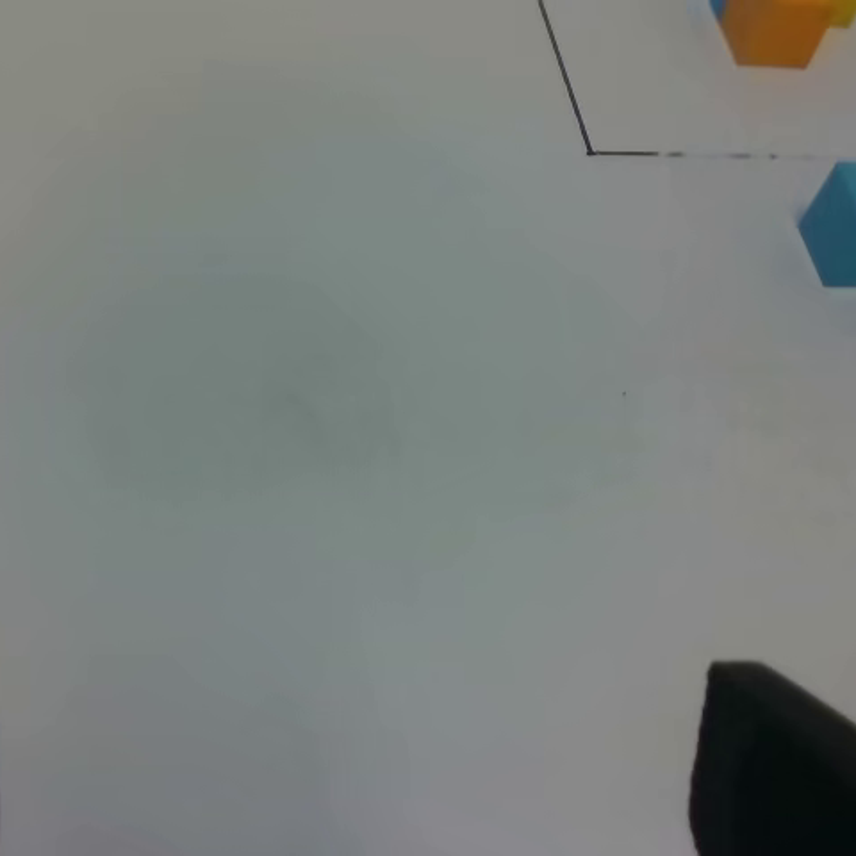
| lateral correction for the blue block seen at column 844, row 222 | right |
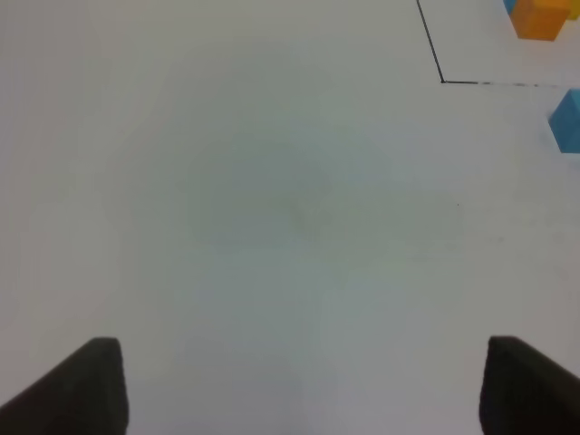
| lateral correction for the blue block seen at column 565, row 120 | right |
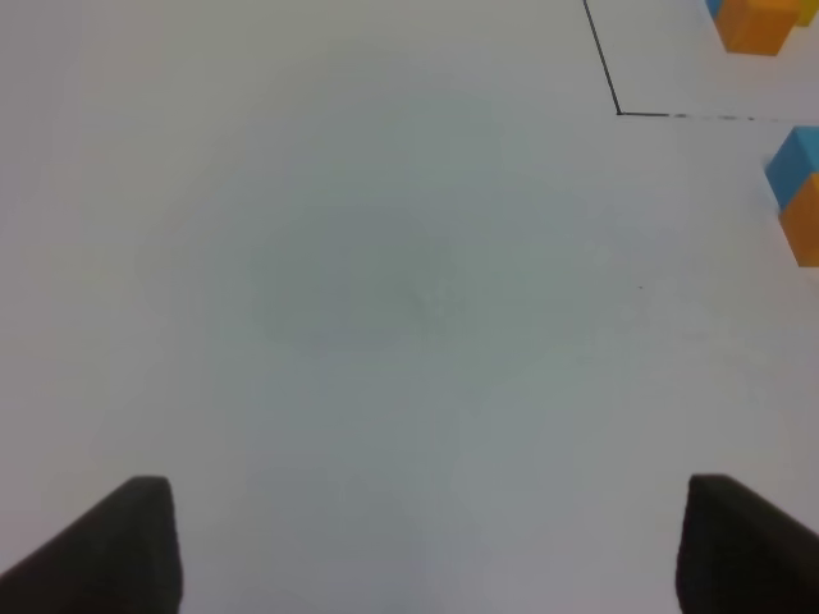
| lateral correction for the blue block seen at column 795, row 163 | right |
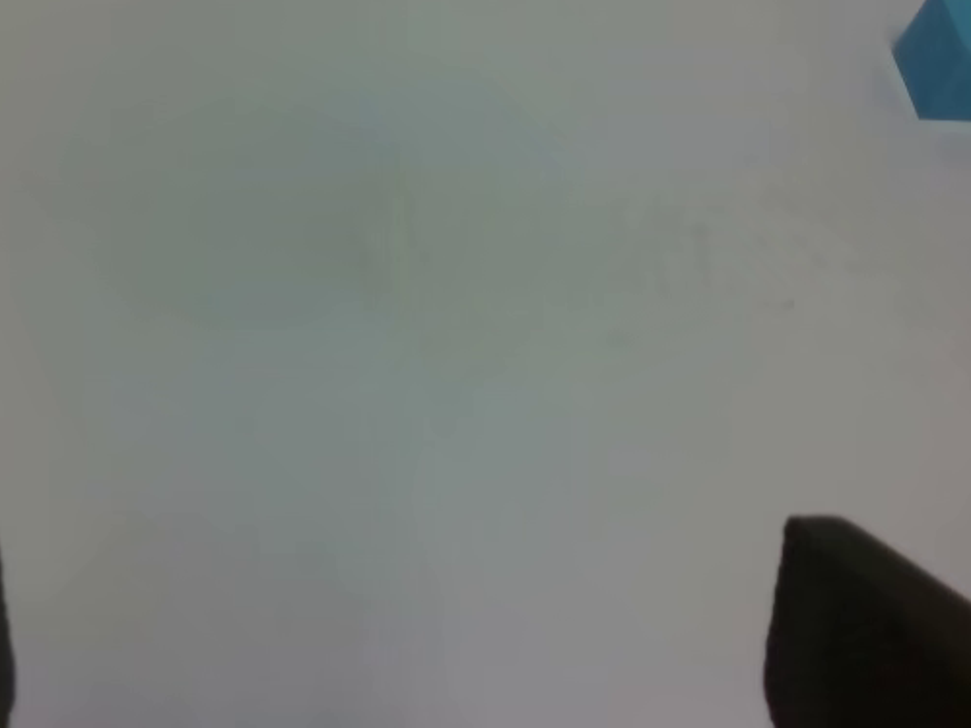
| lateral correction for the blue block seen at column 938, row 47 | right |
